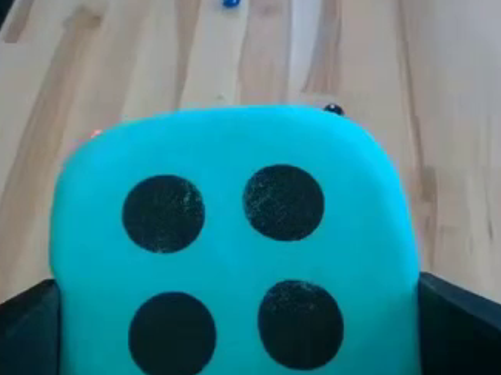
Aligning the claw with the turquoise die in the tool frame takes 3 mm to the left and 14 mm up.
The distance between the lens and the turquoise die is 101 mm.
